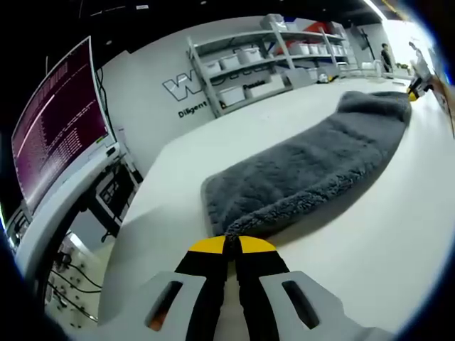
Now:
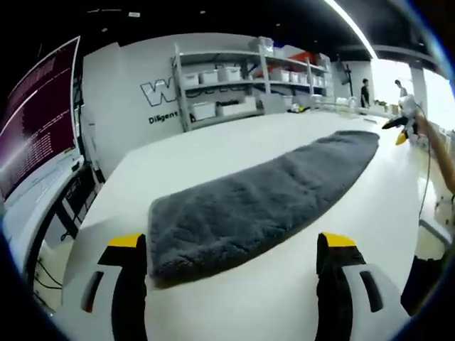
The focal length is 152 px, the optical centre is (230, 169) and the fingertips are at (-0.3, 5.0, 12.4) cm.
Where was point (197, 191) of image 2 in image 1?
[254, 161]
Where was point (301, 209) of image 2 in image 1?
[369, 157]
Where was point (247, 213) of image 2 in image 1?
[318, 171]
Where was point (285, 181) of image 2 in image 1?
[341, 138]
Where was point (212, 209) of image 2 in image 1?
[278, 175]
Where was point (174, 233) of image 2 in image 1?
[241, 206]
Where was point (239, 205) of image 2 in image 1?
[307, 165]
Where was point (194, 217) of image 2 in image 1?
[260, 184]
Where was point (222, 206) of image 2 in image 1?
[287, 170]
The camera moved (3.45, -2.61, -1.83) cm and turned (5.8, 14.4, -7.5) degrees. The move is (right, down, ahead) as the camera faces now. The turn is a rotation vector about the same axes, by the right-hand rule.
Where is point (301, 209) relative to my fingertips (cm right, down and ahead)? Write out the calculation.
Same point in image 1: (369, 157)
Lens distortion: too large to triangulate
Estimated depth: about 17.0 cm
Right of the camera: about 8.9 cm
Down from the camera: about 5.0 cm
Offset = (right, down, depth) - fingertips = (8.9, 5.0, 17.0) - (-0.3, 5.0, 12.4) = (9.2, 0.0, 4.6) cm
Is that point where the fingertips would close? no
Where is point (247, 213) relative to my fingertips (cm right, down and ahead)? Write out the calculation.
Same point in image 1: (318, 171)
Lens distortion: too large to triangulate
Estimated depth: about 18.6 cm
Right of the camera: about 2.2 cm
Down from the camera: about 5.5 cm
Offset = (right, down, depth) - fingertips = (2.2, 5.5, 18.6) - (-0.3, 5.0, 12.4) = (2.5, 0.5, 6.2) cm
Is that point where the fingertips would close? no
